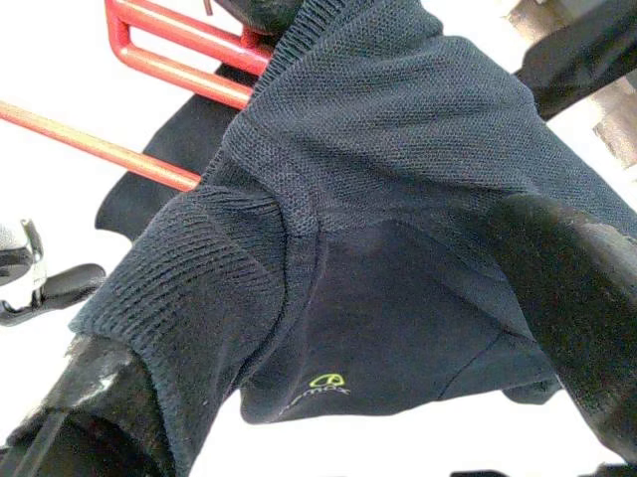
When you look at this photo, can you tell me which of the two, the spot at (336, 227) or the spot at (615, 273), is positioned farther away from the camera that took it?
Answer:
The spot at (336, 227)
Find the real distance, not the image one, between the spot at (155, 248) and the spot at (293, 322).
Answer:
Approx. 0.044 metres
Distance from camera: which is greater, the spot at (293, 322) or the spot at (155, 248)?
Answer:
The spot at (293, 322)
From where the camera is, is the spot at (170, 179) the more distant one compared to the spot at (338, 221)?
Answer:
Yep
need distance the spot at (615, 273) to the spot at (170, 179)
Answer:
Approx. 0.129 metres
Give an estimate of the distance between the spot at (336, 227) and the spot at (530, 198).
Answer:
Approx. 0.043 metres
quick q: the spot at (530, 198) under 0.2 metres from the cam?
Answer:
Yep
